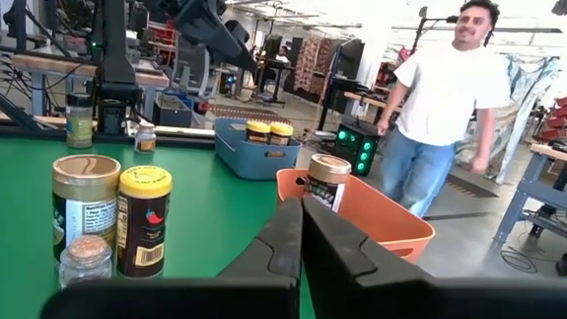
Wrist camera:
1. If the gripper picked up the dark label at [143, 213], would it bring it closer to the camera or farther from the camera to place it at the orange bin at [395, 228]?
Farther.
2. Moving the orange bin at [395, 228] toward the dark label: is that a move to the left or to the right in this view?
Left.
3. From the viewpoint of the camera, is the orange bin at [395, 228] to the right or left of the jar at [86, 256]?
Right.
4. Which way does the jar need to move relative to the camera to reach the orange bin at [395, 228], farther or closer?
Farther.
